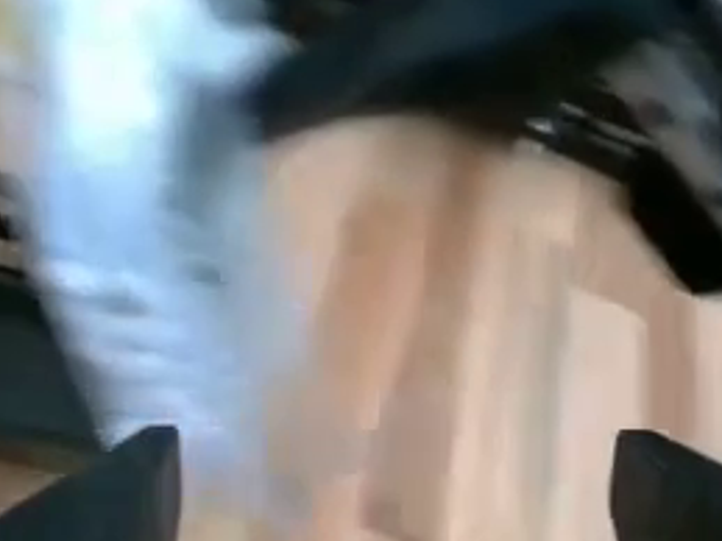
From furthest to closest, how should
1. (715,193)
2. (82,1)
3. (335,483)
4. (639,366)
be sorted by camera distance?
(639,366)
(335,483)
(715,193)
(82,1)

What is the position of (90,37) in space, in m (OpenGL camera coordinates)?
(-0.039, 0.034, -0.130)

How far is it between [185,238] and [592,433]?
1.168 feet

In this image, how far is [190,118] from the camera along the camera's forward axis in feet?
0.46

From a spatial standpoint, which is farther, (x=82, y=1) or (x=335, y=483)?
(x=335, y=483)

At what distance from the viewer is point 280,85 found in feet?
0.47

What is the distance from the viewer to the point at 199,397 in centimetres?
14.1

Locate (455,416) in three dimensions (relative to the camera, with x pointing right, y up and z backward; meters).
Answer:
(0.044, -0.069, -0.430)

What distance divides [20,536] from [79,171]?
7.0 cm

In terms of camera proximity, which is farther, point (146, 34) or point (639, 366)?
point (639, 366)

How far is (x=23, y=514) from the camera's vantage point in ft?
0.26

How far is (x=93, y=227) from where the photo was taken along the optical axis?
13.3cm

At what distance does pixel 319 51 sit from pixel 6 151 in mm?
329

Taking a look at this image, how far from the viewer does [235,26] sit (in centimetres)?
14.2

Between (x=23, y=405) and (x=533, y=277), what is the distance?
0.28 metres

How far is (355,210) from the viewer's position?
19.23 inches

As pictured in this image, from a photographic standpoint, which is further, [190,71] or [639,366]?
[639,366]

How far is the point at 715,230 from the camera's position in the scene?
187 millimetres

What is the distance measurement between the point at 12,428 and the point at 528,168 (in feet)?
1.16

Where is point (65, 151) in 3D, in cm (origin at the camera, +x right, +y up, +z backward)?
(-4.3, 1.7, -13.0)

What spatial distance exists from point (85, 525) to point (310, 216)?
403mm

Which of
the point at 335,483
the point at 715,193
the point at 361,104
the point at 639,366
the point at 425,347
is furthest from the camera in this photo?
the point at 639,366

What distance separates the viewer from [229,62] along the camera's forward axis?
141 mm
